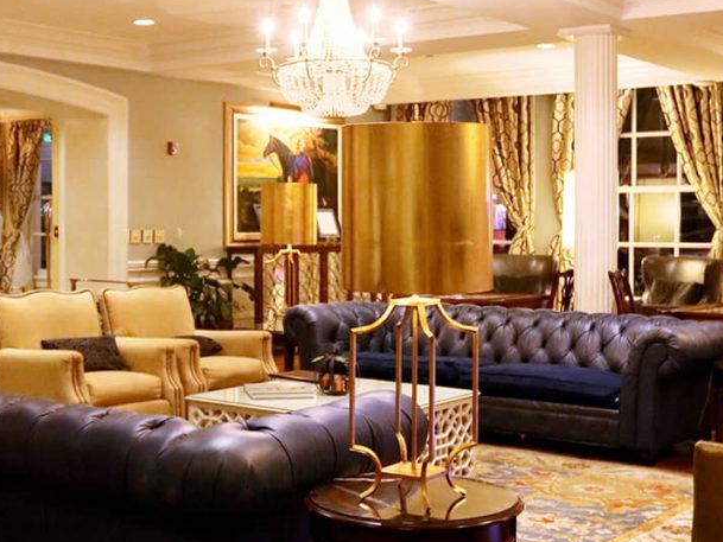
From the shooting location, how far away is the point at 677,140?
11541 millimetres

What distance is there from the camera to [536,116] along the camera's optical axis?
12.5 metres

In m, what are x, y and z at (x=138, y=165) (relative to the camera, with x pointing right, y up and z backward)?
(-2.01, 0.95, -10.49)

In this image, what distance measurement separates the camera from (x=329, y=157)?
1248 cm

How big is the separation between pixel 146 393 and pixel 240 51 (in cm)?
402

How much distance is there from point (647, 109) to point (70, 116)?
5792 millimetres

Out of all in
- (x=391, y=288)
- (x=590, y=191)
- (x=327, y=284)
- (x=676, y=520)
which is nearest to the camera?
(x=391, y=288)

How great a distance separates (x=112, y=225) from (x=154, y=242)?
51cm

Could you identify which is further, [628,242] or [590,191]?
[628,242]

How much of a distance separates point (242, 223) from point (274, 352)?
138 centimetres

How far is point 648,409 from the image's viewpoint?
621 cm

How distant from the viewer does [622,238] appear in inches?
481

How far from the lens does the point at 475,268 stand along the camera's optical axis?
290 centimetres

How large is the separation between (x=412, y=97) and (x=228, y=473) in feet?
32.8

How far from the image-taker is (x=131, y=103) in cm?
1039

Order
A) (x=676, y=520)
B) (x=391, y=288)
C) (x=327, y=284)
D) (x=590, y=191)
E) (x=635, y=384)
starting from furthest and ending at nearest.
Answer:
(x=327, y=284) > (x=590, y=191) > (x=635, y=384) > (x=676, y=520) > (x=391, y=288)

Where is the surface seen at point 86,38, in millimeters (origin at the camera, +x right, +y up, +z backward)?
(-2304, 1946, -9709)

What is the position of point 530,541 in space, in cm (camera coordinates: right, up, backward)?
(69, -111, -478)

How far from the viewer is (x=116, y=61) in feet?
33.1

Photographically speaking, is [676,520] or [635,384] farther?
[635,384]

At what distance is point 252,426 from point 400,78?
9.25 metres

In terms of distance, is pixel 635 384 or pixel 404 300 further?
pixel 635 384

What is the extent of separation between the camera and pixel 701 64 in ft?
33.3
